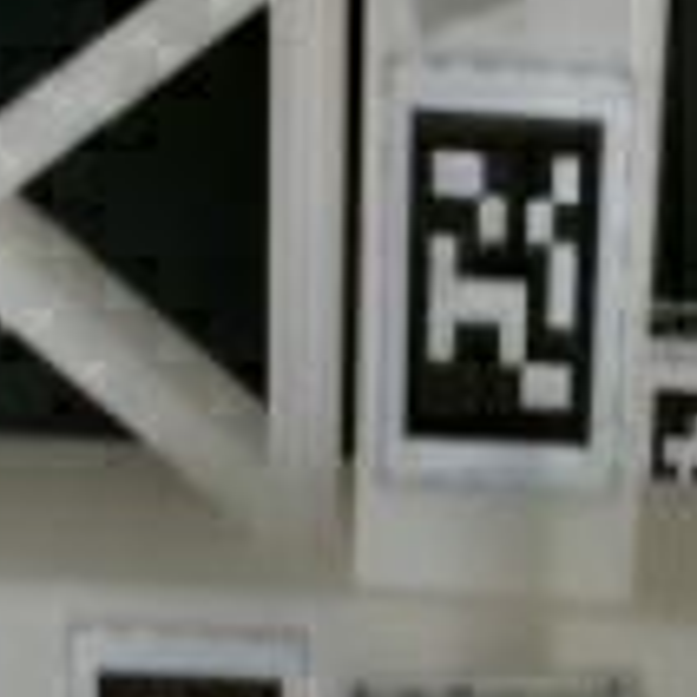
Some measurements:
I'd like the distance from the camera to the spot at (253,29).
(1) 55.1 centimetres (2) 90.5 centimetres (3) 20.4 centimetres (4) 33.5 centimetres
Answer:
(3)
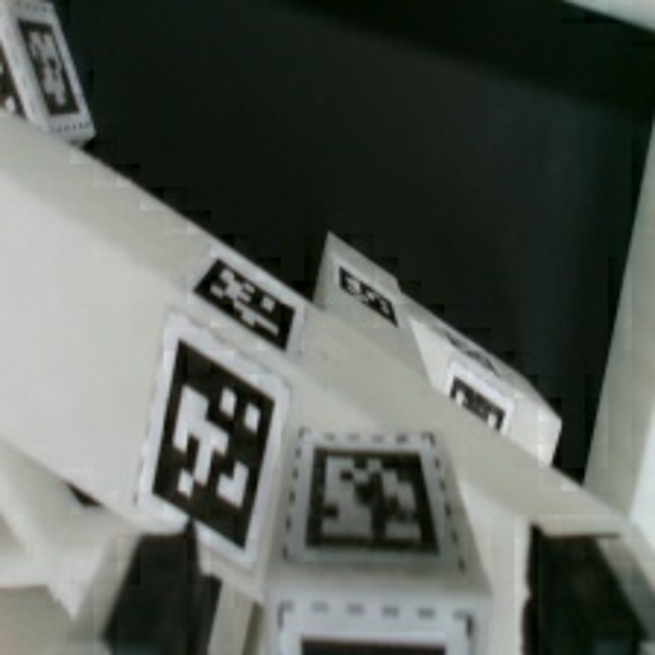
I'd like the distance from the camera to the spot at (311,440).
(1) 8.8 centimetres (2) 5.3 centimetres (3) 14.6 centimetres
Answer:
(1)
